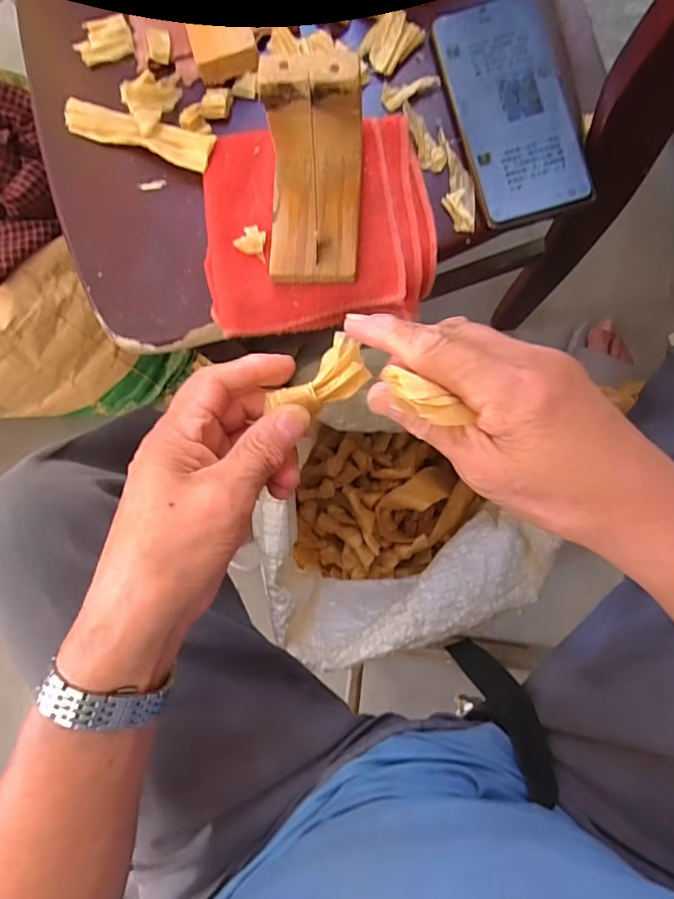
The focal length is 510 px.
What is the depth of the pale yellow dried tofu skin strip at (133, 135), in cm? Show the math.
Edge pixels: (64, 116), (210, 156)
Actual span ~ 11.3 cm
Apparent span = sqrt((210 - 64)**2 + (156 - 116)**2) = 151 px
Distance from the camera = focal length * actual span / apparent span = 510 * 11.3 / 151 = 38.2 cm
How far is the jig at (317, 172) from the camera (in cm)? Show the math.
Edge pixels: (312, 34), (321, 283)
Actual span ~ 16.0 cm
Apparent span = sqrt((321 - 312)**2 + (283 - 34)**2) = 249 px
Distance from the camera = focal length * actual span / apparent span = 510 * 16.0 / 249 = 32.8 cm
